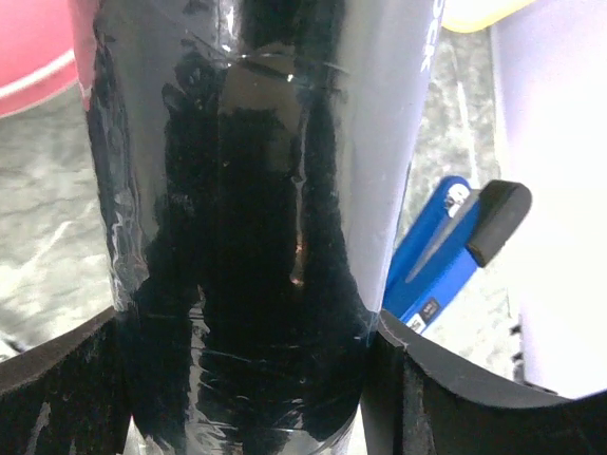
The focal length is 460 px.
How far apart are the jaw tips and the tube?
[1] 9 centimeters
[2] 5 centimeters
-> [1]
